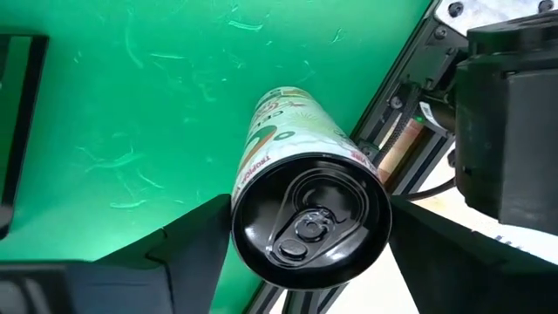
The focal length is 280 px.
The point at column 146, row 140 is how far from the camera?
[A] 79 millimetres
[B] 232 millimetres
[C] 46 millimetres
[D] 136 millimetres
B
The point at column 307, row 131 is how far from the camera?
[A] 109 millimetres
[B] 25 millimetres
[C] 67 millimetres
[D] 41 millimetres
A
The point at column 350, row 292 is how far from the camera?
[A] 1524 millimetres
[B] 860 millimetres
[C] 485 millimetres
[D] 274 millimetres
D
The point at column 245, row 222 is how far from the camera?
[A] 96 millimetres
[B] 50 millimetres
A
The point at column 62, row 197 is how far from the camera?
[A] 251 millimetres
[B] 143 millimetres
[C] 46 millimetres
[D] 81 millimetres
A
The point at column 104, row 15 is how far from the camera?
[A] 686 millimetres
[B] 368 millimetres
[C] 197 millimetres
C
